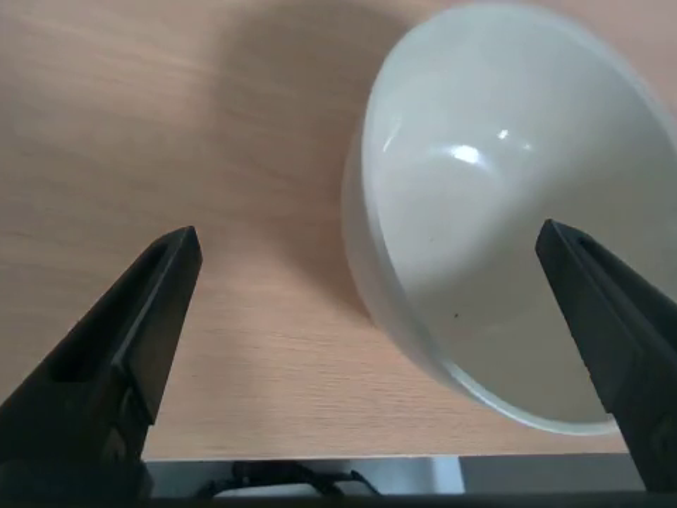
Of the two, pixel (30, 37) and pixel (310, 28), the one nearest the camera is pixel (30, 37).
